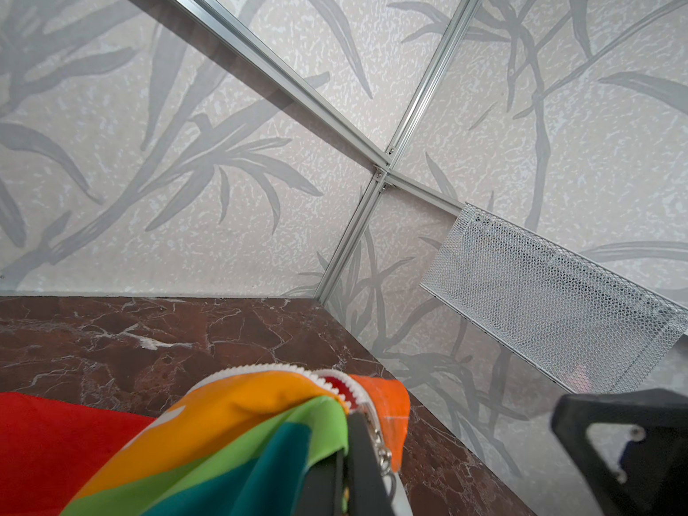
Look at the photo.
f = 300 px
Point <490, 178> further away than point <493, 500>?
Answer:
yes
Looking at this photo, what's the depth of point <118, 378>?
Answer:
13.0 inches
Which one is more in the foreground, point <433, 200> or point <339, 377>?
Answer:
point <339, 377>
